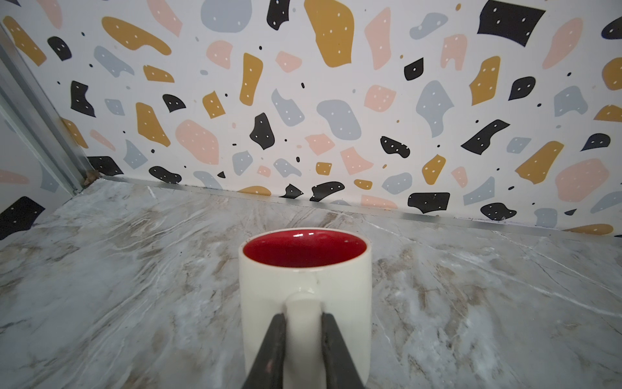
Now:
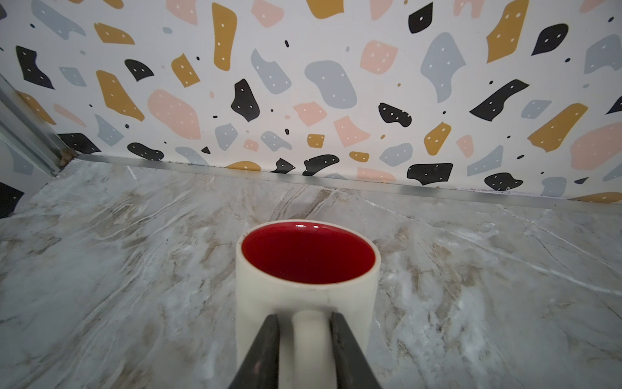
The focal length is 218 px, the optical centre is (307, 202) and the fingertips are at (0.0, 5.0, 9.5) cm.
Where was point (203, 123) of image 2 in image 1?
[223, 150]
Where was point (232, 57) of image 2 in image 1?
[255, 94]
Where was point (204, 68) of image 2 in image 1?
[231, 103]
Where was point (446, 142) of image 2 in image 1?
[442, 173]
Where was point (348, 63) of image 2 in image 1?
[354, 102]
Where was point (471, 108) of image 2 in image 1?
[461, 143]
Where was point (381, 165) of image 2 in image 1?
[383, 192]
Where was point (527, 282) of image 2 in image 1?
[531, 303]
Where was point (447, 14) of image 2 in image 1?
[435, 66]
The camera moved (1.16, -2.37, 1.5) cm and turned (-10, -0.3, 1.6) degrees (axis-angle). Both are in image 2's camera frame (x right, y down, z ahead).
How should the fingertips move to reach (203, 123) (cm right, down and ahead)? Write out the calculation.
Match in image 1: (223, 150)
Lens distortion: small
Corrected for the turn = (223, 150) rotated by (10, 0.3, -1.6) degrees = (217, 110)
Parallax in x = 217 - 203 = 14 px
Pixels from centre = 217 - 307 = -90 px
Depth = (focal length * move right - pixels from centre * move ahead) / parallax = (218 * 1.16 - (-90) * 1.5) / 14 = (252.88 - (-135)) / 14 = 387.88 / 14 = 27.7 cm
Right of the camera ~ -13.2 cm
Down from the camera ~ -9.3 cm
From the fingertips = (right, down, depth) - fingertips = (-13.2, -9.3, 27.7) - (0.0, 5.0, 9.5) = (-13.2, -14.3, 18.2) cm
Between the fingers? no
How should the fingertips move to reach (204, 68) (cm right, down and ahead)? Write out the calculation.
Match in image 1: (231, 103)
Lens distortion: small
Corrected for the turn = (231, 103) rotated by (10, 0.3, -1.6) degrees = (221, 55)
Parallax in x = 221 - 204 = 17 px
Pixels from centre = 221 - 307 = -86 px
Depth = (focal length * move right - pixels from centre * move ahead) / parallax = (218 * 1.16 - (-86) * 1.5) / 17 = (252.88 - (-129)) / 17 = 381.88 / 17 = 22.5 cm
Right of the camera ~ -10.6 cm
Down from the camera ~ -12.9 cm
From the fingertips = (right, down, depth) - fingertips = (-10.6, -12.9, 22.5) - (0.0, 5.0, 9.5) = (-10.6, -17.9, 13.0) cm
Between the fingers? no
